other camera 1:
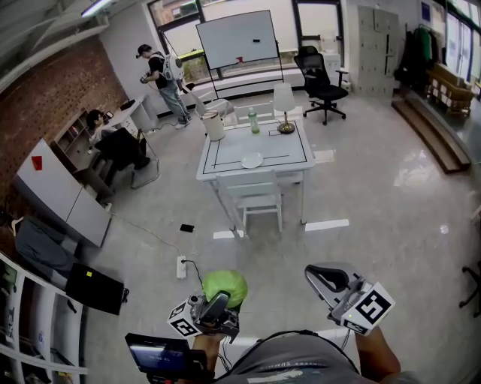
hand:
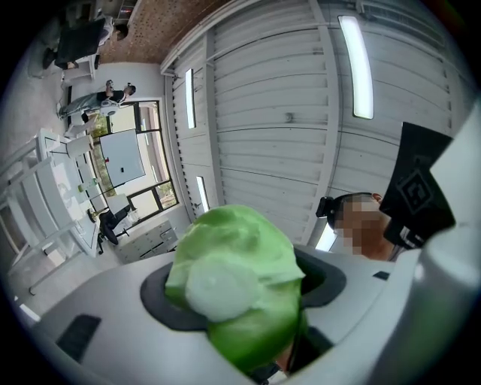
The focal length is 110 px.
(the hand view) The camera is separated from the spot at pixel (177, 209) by 3.8m.
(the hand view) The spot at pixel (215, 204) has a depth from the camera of 3.1m.
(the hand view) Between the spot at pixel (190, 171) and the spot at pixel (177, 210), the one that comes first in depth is the spot at pixel (190, 171).
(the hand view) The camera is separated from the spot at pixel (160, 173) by 3.4m.
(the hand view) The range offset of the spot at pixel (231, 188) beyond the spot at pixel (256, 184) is 0.4m.
